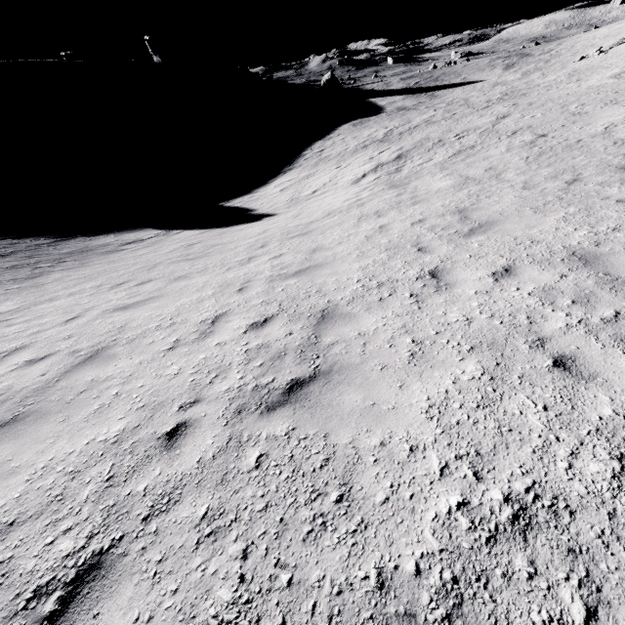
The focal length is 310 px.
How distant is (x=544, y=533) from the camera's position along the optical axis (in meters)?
2.00

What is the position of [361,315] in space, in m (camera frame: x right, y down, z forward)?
(0.79, 0.05, 5.00)

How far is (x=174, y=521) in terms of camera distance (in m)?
2.54

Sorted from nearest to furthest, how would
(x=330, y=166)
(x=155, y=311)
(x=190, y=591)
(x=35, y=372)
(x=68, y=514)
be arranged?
1. (x=190, y=591)
2. (x=68, y=514)
3. (x=35, y=372)
4. (x=155, y=311)
5. (x=330, y=166)

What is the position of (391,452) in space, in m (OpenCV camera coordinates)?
(0.70, 1.24, 2.77)

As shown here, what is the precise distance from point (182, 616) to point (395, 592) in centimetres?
136

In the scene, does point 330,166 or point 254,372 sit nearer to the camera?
point 254,372

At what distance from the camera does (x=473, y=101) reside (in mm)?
32000

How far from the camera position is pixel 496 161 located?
12.6 m

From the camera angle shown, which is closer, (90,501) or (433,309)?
(90,501)

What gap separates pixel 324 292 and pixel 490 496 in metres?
4.34

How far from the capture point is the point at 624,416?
2.54m

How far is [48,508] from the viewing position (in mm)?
2867

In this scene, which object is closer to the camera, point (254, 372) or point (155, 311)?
point (254, 372)

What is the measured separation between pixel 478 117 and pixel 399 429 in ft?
90.1

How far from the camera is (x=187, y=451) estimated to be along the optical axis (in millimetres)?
3166

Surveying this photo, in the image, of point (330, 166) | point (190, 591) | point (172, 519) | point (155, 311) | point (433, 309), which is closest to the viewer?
point (190, 591)

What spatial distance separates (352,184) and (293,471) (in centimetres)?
1823

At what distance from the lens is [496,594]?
181 cm

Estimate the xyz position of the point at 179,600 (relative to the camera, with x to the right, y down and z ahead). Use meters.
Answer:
(-0.88, 1.90, 2.07)

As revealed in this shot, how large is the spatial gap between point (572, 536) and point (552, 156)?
1311 centimetres

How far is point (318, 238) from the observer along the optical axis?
10133 mm

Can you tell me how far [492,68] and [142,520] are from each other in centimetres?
6803
